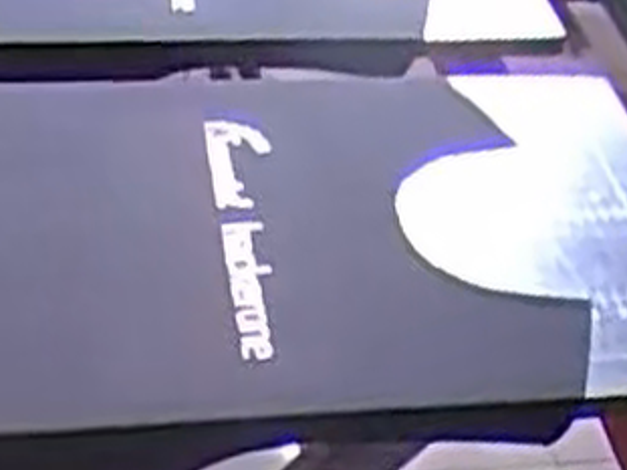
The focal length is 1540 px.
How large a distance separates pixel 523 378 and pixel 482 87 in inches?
14.46

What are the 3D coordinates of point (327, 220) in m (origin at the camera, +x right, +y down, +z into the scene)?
(0.010, -0.009, 1.053)

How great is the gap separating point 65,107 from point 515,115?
35.2cm

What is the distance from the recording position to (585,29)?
1.424m

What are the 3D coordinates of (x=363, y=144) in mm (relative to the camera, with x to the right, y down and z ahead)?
(37, -66, 1136)

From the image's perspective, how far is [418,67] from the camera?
1.285 metres

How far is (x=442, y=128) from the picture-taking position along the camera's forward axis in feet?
3.727

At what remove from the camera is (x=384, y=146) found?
110.1 centimetres

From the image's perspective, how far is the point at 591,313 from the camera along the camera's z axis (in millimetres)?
953

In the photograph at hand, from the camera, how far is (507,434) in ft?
2.995

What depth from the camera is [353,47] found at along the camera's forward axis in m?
1.316

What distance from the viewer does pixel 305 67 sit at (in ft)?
4.341

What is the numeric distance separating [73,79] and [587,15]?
1.600 feet

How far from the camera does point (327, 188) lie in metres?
1.077

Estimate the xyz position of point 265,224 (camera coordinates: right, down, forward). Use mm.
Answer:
(-32, -7, 1051)

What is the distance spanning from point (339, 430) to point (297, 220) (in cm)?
21.3
